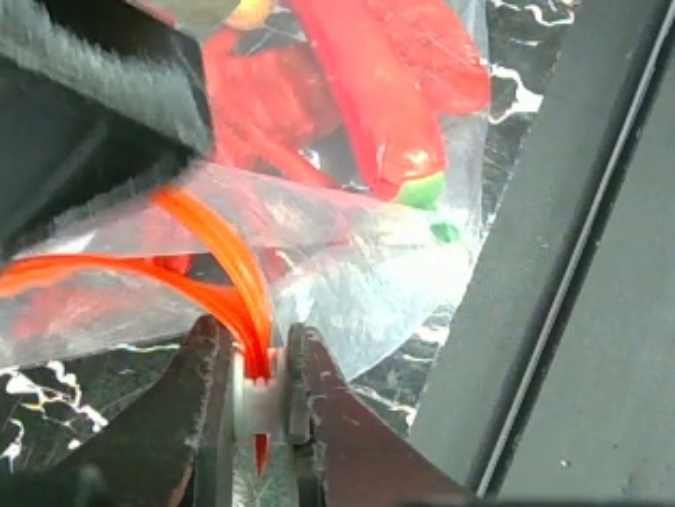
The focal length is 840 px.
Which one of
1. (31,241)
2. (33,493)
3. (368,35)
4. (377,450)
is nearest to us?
(33,493)

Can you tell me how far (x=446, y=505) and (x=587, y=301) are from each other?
338 mm

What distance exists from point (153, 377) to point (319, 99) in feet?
0.434

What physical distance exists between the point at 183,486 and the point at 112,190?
0.050 metres

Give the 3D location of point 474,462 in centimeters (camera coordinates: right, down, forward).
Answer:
(5.7, 8.8, 36.0)

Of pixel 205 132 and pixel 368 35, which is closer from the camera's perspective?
pixel 205 132

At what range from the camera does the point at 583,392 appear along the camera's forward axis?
35.7 centimetres

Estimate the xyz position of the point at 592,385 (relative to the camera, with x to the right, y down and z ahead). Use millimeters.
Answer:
(105, 55, 357)

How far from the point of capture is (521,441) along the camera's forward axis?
355mm

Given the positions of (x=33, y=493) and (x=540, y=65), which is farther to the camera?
(x=540, y=65)

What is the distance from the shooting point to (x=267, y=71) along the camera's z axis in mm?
324

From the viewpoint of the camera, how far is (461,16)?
35.2 cm

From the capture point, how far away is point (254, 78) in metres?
0.322

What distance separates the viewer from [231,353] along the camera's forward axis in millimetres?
125

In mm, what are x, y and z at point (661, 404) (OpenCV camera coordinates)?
(133, 63, 358)

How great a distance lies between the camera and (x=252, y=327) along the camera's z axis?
13.7 cm

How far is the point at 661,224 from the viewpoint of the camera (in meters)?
0.360

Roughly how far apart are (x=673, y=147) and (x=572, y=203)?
0.153ft

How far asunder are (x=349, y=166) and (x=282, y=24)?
0.205 ft

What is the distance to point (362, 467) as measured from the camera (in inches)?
3.23

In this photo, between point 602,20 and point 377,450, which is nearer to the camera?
point 377,450

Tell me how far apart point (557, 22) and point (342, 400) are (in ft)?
0.969

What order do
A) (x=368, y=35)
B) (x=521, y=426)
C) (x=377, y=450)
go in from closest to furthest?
(x=377, y=450)
(x=368, y=35)
(x=521, y=426)
